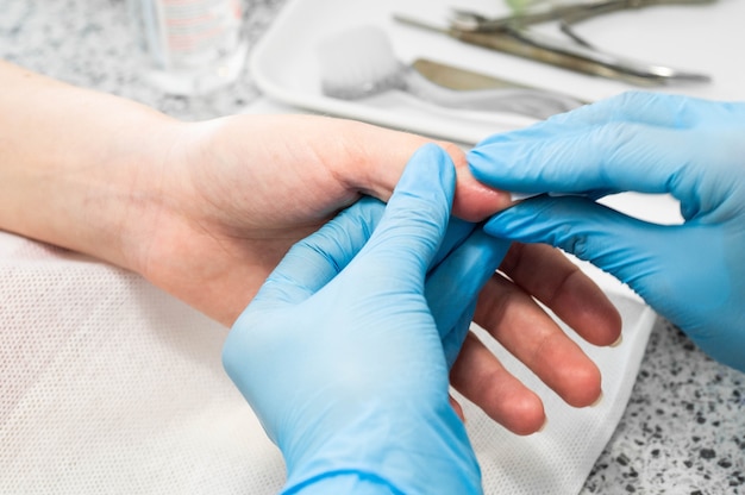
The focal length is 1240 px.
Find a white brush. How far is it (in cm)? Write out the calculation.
Position in the image: (384, 74)
Edge pixels: (318, 55), (580, 105)
Size in the image = sqrt((580 - 318)**2 + (105 - 55)**2) = 267 px
Real size ~ 12.5 cm
Depth = focal length * real size / size in the image = 1240 * 12.5 / 267 = 58.1 cm
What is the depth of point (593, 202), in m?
0.43
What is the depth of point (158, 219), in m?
0.48
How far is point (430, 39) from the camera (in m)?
0.63
